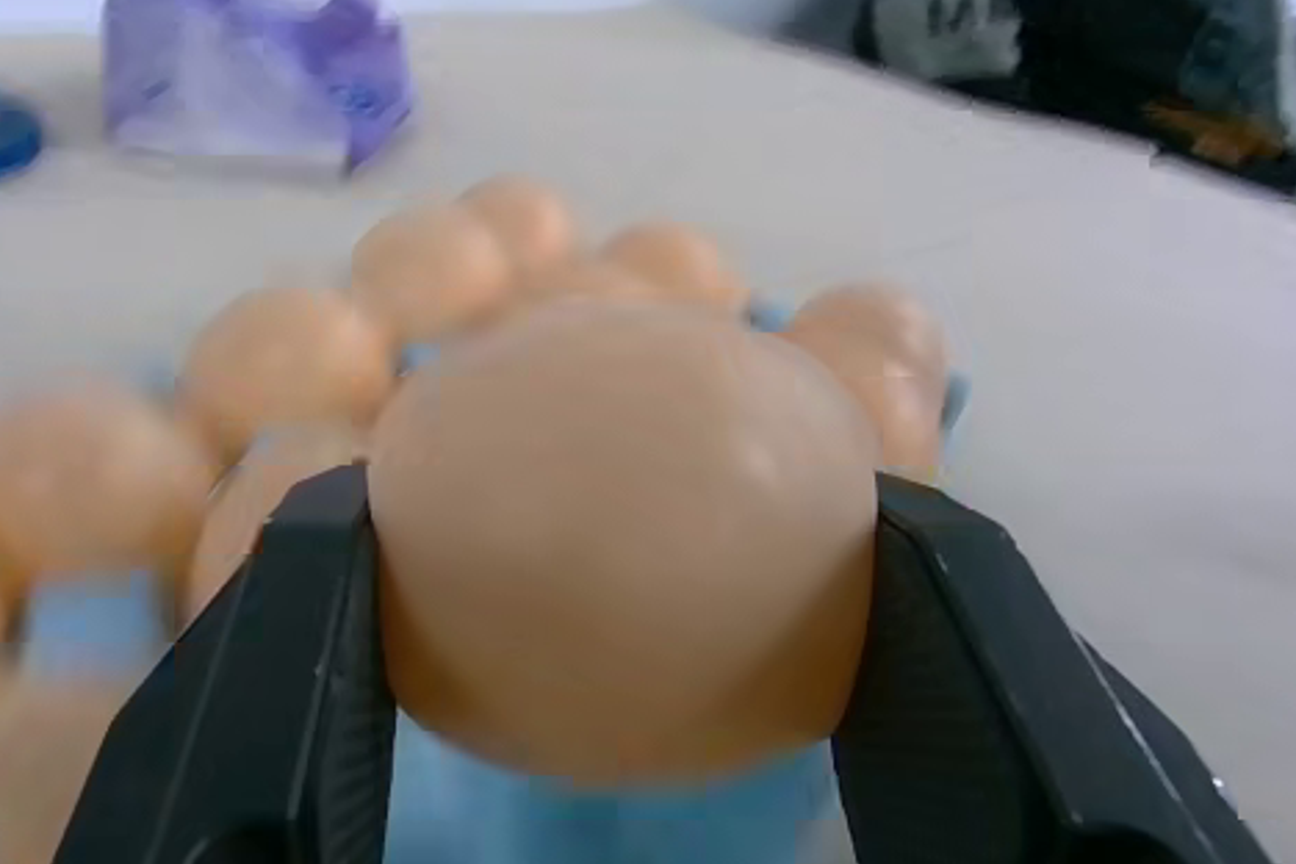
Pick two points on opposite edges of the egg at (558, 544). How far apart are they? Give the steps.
Real size ≈ 3.7 cm
Edges: (380, 544), (870, 544)
Size in pixels = 870 - 380 = 490 px
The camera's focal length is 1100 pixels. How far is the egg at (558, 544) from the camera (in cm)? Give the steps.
Depth = focal length × real size / size in pixels = 1100 × 3.7 / 490 = 8.3 cm
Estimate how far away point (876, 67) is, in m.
0.889
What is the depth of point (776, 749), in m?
0.083
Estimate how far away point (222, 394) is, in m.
0.205
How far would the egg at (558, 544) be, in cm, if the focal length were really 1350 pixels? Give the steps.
Depth = focal length × real size / size in pixels = 1350 × 3.7 / 490 = 10.2 cm
